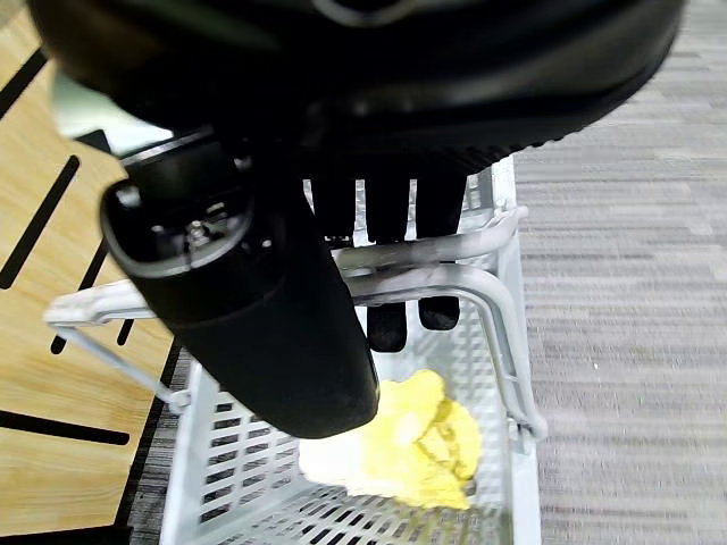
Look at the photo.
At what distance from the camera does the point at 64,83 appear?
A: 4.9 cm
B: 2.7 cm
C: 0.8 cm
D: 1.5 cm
A
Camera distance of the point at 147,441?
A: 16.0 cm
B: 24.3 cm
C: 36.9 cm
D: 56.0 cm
D
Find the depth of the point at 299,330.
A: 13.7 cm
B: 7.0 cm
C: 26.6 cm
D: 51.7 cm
B
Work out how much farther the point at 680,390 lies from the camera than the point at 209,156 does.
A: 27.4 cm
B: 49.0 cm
B
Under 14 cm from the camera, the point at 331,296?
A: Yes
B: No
A
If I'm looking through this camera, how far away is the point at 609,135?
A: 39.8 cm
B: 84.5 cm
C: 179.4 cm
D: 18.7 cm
B
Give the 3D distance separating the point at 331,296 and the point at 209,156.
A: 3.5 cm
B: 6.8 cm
A
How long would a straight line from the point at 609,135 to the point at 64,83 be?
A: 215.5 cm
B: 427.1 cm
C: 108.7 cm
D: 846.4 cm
C
